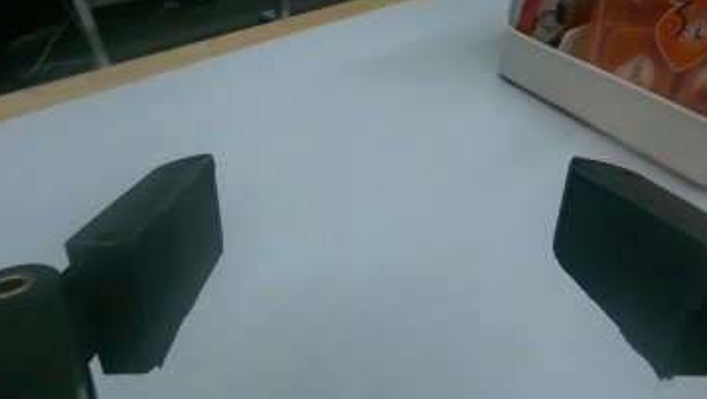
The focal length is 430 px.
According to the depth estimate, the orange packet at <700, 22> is 31.0 centimeters from the camera.
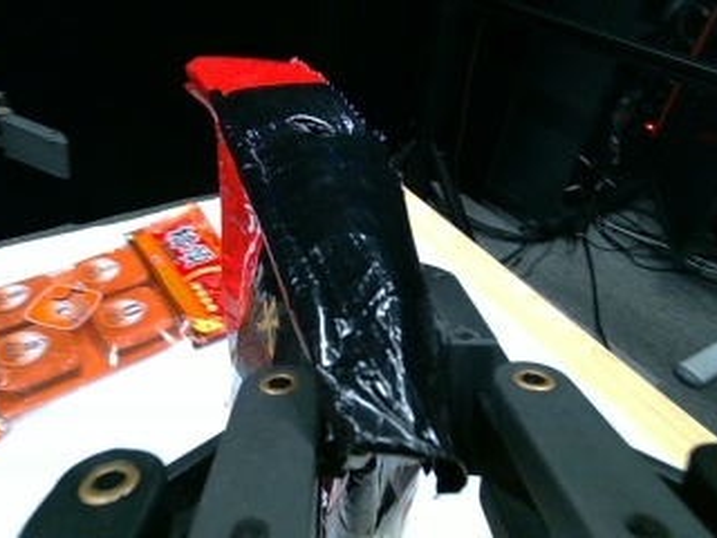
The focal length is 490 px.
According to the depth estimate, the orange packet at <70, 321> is 40.5 centimeters from the camera.
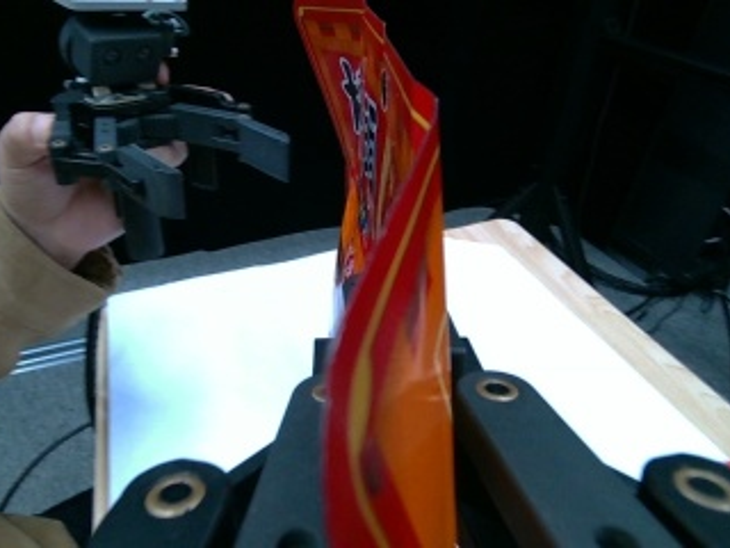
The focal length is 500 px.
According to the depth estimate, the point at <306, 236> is 142.9 centimeters from the camera.
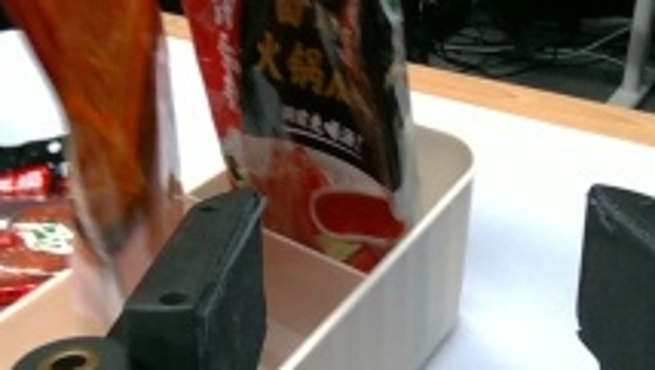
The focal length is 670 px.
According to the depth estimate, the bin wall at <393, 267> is 22.0 centimeters from the camera.
